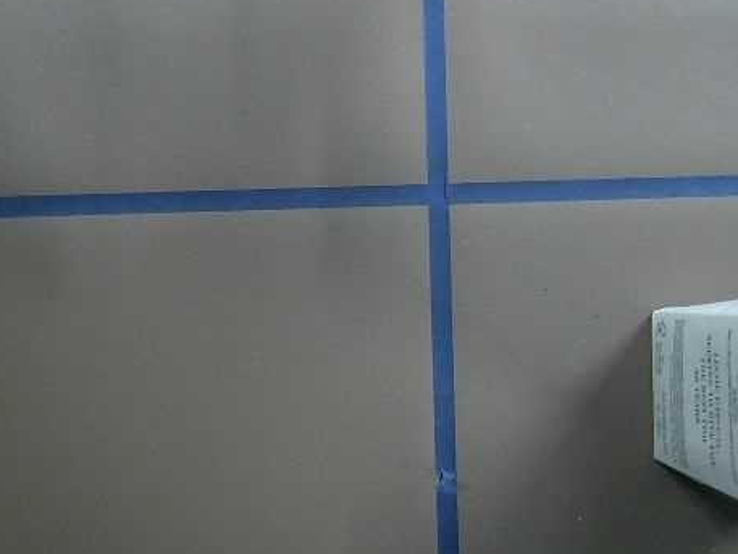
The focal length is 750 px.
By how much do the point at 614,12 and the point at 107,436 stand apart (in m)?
0.308

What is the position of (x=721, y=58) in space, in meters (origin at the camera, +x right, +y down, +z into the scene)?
(0.164, -0.102, 0.356)

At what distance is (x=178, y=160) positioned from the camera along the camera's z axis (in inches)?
13.76

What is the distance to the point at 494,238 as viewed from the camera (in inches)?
13.86

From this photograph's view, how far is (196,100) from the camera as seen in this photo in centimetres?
35.0

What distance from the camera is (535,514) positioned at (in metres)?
0.350

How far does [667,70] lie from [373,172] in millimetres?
145

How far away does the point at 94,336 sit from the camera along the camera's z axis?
34.7cm

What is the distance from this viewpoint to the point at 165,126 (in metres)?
0.350

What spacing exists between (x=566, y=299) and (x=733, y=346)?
0.284 feet

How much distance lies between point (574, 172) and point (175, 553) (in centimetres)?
25.7

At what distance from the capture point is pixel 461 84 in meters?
0.353

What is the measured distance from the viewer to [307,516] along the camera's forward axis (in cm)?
34.7

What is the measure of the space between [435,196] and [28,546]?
0.821 ft

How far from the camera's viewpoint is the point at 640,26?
0.355 meters

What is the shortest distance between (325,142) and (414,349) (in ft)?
0.344

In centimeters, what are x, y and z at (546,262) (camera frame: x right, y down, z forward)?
(8.3, -0.7, 35.2)

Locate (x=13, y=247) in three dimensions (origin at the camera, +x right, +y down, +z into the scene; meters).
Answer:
(-0.165, -0.014, 0.347)
